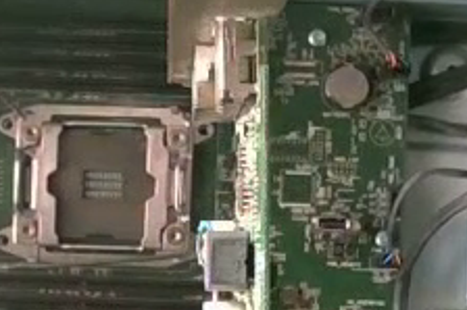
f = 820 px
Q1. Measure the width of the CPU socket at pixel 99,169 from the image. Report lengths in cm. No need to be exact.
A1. About 8 centimetres.

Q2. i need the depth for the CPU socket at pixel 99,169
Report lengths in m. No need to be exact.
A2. The camera is 0.39 metres from the CPU socket at pixel 99,169.

